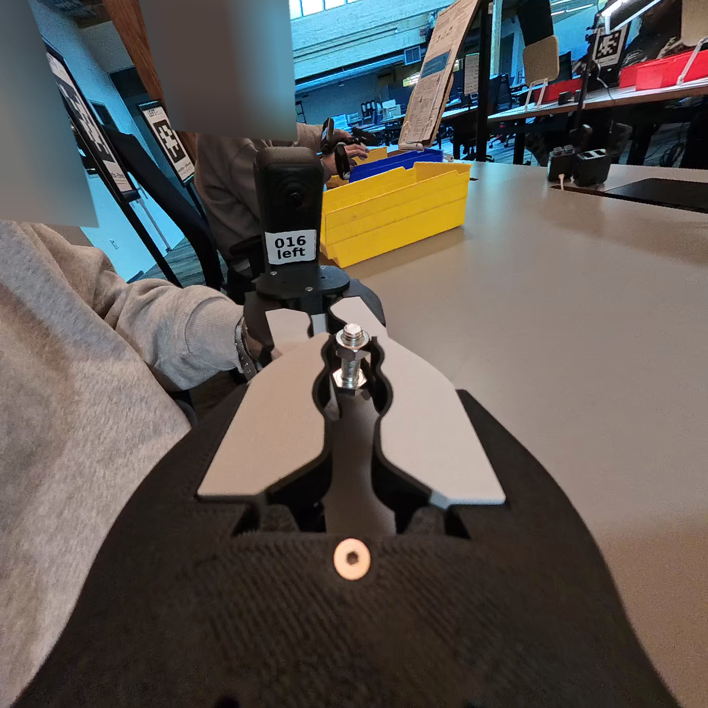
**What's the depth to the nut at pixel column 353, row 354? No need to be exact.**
14 centimeters

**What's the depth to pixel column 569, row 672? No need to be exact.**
4 centimeters

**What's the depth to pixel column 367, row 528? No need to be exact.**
20 centimeters

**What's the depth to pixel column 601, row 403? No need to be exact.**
23 centimeters

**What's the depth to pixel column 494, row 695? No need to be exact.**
4 centimeters

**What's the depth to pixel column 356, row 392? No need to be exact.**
16 centimeters

